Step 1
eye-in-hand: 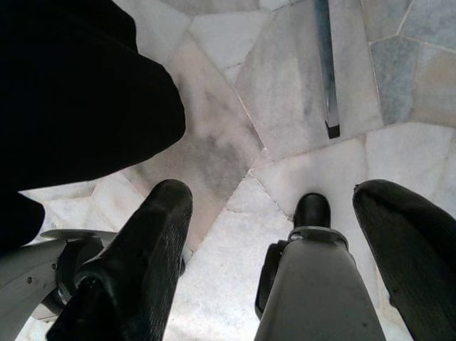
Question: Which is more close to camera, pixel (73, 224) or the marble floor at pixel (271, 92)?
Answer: the marble floor at pixel (271, 92)

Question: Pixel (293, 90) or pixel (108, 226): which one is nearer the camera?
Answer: pixel (293, 90)

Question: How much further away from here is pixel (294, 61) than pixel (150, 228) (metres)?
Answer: 0.541 m

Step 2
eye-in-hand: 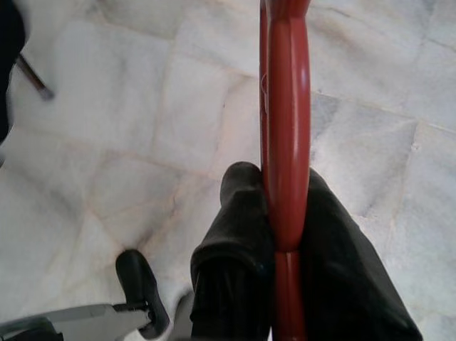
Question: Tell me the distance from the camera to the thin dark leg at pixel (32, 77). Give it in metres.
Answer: 0.649 m

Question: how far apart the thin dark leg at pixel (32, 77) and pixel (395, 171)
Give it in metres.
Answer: 0.858 m

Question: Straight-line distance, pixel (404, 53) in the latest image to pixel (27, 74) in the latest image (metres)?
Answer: 0.890 m

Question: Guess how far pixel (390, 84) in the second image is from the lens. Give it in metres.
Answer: 0.684 m

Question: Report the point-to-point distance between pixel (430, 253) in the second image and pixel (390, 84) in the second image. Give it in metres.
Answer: 0.398 m

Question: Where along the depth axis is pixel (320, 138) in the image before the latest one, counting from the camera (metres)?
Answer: 0.602 m

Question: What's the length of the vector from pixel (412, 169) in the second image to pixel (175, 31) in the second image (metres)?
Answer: 0.650 m

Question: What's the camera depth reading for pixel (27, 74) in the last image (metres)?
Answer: 0.652 m

